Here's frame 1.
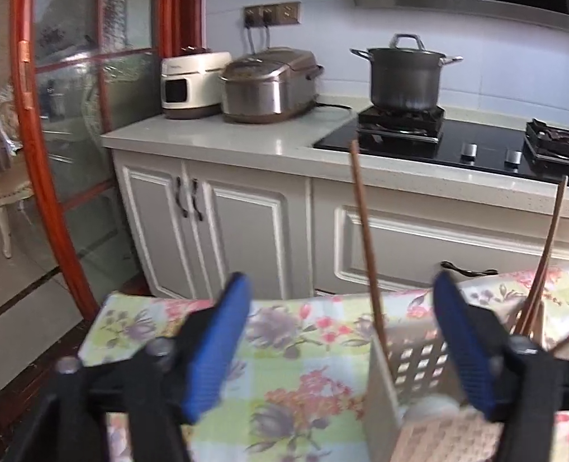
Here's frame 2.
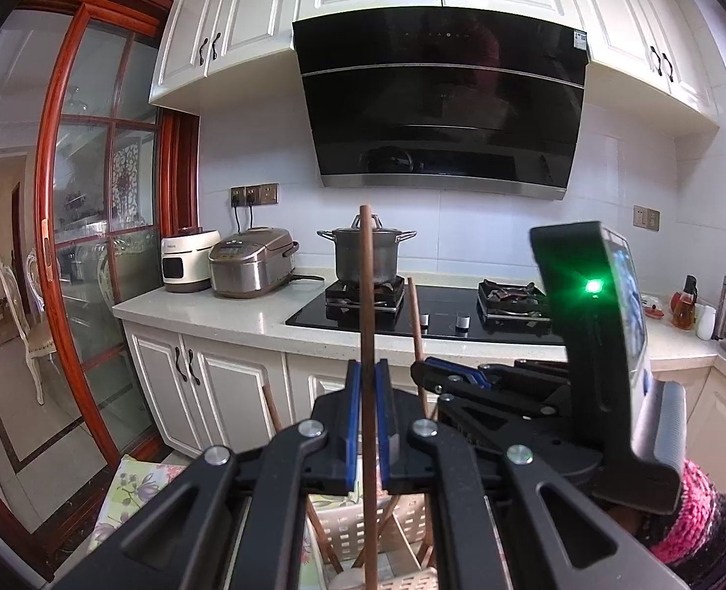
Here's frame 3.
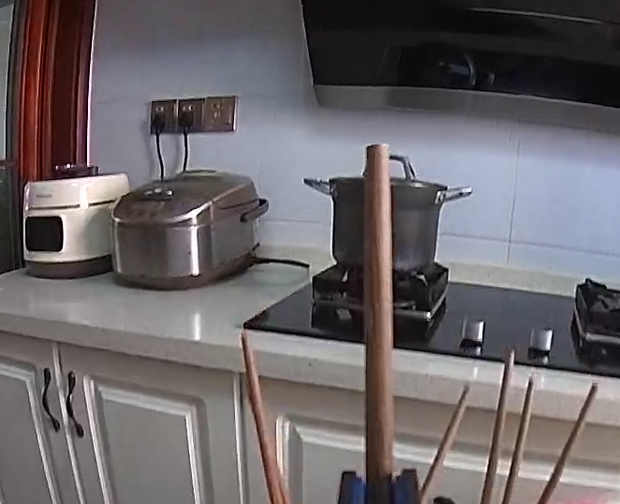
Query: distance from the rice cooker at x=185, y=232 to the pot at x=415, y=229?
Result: 43.9 cm
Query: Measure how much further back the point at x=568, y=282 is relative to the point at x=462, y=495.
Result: 42.5 cm
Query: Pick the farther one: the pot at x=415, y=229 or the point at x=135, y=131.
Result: The point at x=135, y=131
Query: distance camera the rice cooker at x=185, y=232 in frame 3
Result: 110.5 cm
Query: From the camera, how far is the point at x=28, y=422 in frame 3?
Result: 105.5 cm
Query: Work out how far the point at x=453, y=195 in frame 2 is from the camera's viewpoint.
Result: 107.8 cm
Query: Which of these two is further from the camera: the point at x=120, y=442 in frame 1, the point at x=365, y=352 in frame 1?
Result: The point at x=365, y=352 in frame 1
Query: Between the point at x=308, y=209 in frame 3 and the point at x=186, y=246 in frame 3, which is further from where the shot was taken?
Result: The point at x=308, y=209 in frame 3
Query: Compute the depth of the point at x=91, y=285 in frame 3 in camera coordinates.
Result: 117.8 cm
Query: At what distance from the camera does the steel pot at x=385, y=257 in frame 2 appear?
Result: 86.3 cm
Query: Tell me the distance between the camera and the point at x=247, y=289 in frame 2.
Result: 97.0 cm
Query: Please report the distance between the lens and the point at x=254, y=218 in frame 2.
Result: 129.0 cm
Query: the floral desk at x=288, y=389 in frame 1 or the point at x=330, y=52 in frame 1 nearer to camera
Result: The floral desk at x=288, y=389 in frame 1
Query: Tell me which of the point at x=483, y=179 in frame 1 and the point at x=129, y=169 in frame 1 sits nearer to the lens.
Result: The point at x=483, y=179 in frame 1
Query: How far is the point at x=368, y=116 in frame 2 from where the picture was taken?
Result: 86.0 cm
